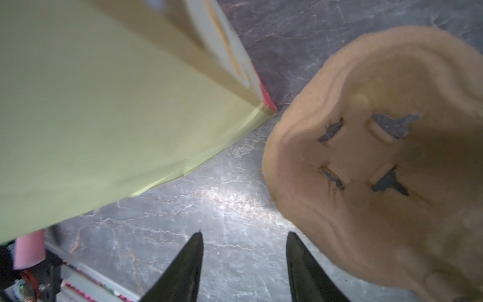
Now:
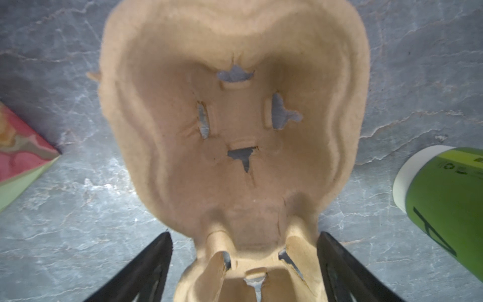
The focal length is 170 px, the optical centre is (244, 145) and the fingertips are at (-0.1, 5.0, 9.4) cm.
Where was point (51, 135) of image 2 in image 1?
[275, 96]
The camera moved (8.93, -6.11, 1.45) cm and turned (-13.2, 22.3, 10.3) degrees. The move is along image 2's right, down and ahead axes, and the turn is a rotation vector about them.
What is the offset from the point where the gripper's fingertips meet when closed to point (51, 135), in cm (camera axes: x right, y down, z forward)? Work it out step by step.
In image 1: (275, 96)
Lens distortion: small
Without the rotation = (275, 96) rotated by (13.2, -22.3, -10.3) degrees = (193, 49)
Parallax in x = 193 - 51 = 142 px
Pixels from centre = 193 - 244 = -51 px
Depth = (focal length * move right - pixels from centre * move ahead) / parallax = (170 * 8.93 - (-51) * 1.45) / 142 = (1518.1 - (-73.95)) / 142 = 1592.05 / 142 = 11.2 cm
Right of the camera = (x - centre x) * depth / focal length = (51 - 244) * 11.2 / 170 = -12.7 cm
Down from the camera = (y - centre y) * depth / focal length = (135 - 145) * 11.2 / 170 = -0.7 cm
From the fingertips = (right, down, depth) - fingertips = (-12.7, -0.7, 11.2) - (-0.1, 5.0, 9.4) = (-12.6, -5.7, 1.8) cm
If I closed now, would that point be between the fingertips? no
